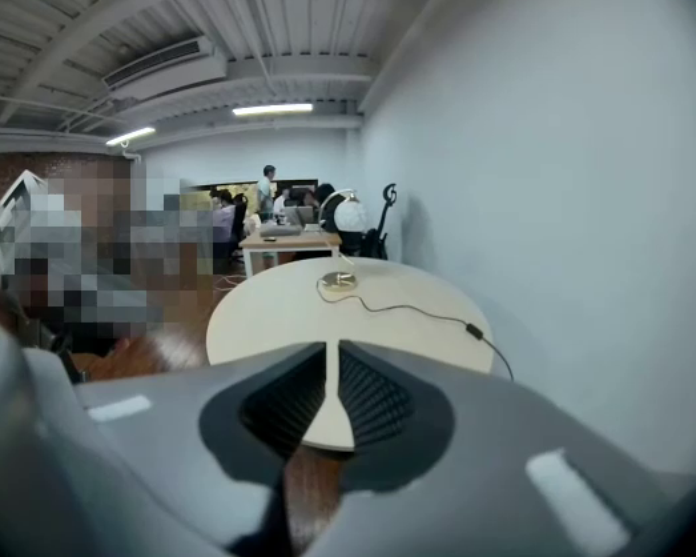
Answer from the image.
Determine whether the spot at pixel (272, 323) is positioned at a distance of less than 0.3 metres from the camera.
no
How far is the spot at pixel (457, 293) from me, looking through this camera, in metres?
About 0.782 metres from the camera.
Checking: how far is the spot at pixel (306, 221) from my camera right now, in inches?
I'd estimate 79.0 inches.
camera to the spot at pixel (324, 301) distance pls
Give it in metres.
The camera is 0.715 metres from the spot at pixel (324, 301).
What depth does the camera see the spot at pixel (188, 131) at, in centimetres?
Depth: 240.8 centimetres.
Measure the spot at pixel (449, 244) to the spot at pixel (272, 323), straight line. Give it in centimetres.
Approximately 120.4 centimetres.
